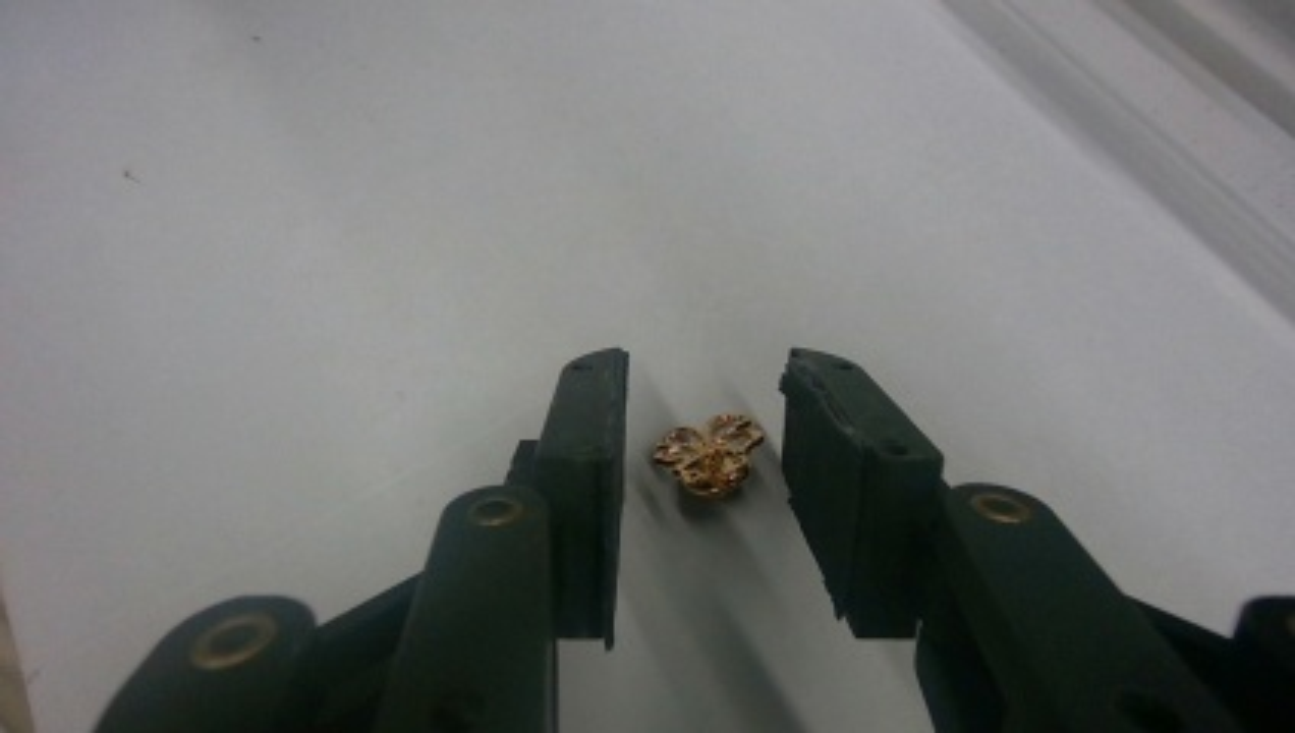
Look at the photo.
narrower than 4 cm, the small gold brooch?
1: Yes
2: No
Answer: 1
